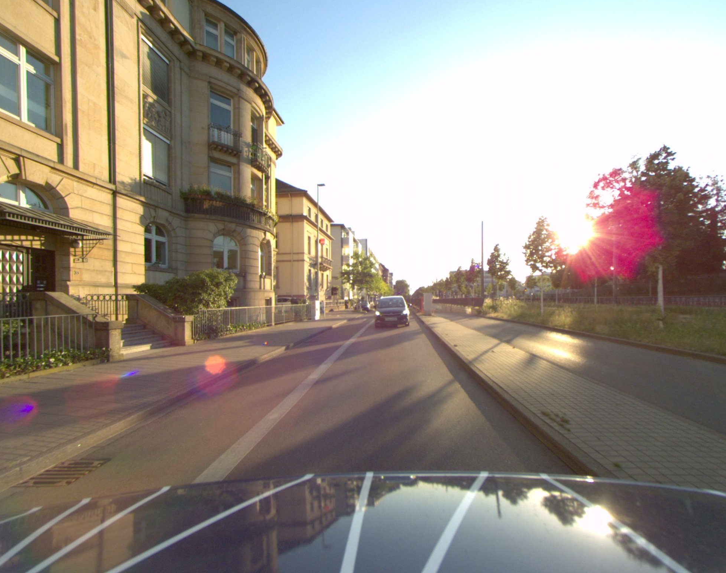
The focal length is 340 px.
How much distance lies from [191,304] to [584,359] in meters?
11.6

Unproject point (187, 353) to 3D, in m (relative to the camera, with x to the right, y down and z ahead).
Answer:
(-5.07, 1.96, 9.83)

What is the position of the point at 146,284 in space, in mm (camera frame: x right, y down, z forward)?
(-8814, -43, 14000)

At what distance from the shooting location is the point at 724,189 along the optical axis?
138 ft

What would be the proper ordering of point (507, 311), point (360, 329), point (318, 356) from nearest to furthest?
point (318, 356) → point (360, 329) → point (507, 311)

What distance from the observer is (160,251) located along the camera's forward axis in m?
17.1

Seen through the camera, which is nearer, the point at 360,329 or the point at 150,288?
the point at 150,288

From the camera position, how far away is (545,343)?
11.0 m

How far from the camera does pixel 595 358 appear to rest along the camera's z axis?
819cm

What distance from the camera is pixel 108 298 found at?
12.0 meters

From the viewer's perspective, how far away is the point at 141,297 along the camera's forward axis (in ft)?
38.9

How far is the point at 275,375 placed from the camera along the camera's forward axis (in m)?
7.77

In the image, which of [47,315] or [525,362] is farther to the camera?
[47,315]

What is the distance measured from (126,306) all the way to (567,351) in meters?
15.0

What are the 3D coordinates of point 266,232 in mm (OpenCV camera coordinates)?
(-5458, -3023, 19445)

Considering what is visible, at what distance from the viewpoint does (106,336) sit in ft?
25.5

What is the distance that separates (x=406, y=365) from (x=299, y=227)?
29760 millimetres

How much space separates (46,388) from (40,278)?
8.69 metres

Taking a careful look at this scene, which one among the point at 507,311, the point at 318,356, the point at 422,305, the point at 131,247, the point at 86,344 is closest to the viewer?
the point at 86,344

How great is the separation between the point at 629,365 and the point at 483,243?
3166 centimetres

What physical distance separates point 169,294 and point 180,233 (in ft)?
20.0

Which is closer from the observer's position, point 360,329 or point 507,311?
point 360,329

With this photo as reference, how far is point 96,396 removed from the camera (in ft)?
18.7
